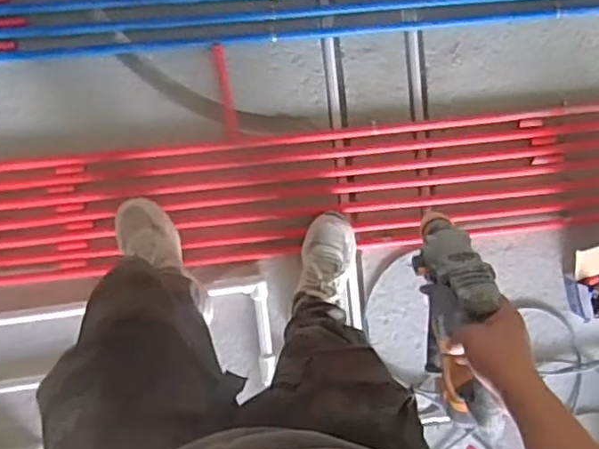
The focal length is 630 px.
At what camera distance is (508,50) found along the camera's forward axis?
4.469 ft

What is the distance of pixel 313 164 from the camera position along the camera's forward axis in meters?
1.395

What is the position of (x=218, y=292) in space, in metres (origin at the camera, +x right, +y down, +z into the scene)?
(-0.170, 0.148, 1.387)

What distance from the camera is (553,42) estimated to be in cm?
135.9

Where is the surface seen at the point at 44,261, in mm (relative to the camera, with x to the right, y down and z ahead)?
(-537, 79, 1415)

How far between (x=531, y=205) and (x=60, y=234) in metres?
1.046

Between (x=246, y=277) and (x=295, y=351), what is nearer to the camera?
(x=295, y=351)

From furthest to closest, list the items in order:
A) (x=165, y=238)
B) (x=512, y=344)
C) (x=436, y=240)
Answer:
1. (x=165, y=238)
2. (x=436, y=240)
3. (x=512, y=344)

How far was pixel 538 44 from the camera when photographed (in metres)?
1.356

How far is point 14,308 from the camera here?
56.53 inches

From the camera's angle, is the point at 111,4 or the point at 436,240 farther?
the point at 111,4

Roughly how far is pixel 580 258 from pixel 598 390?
348 millimetres

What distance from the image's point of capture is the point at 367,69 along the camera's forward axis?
1375 mm

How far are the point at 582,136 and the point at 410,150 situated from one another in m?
0.406

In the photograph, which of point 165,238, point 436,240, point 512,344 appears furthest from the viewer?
point 165,238

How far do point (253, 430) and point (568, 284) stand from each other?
1094 millimetres

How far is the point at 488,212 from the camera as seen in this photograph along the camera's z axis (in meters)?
1.416

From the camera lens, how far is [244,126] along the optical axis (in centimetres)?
134.9

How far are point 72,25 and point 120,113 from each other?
19.6 centimetres

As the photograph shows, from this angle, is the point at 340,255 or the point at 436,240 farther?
the point at 340,255

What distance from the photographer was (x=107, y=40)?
1358 mm

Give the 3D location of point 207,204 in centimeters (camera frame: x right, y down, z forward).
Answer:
(-19.0, -4.4, 136.0)

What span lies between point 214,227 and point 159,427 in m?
0.754
